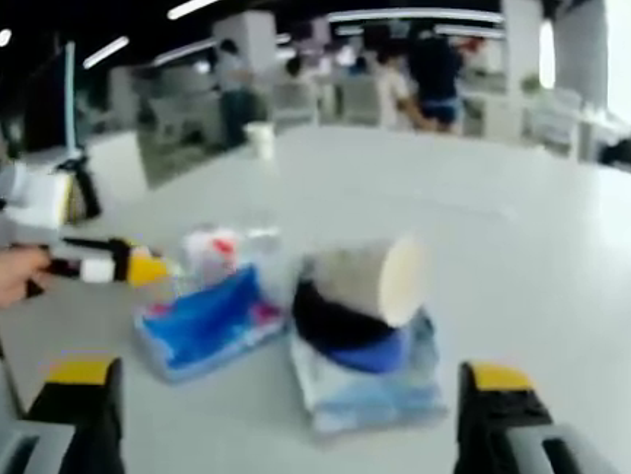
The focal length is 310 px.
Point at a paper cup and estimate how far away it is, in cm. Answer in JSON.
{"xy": [376, 279], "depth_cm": 21.3}
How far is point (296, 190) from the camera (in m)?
0.583
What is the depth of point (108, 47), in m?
3.992
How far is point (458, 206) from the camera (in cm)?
45.9
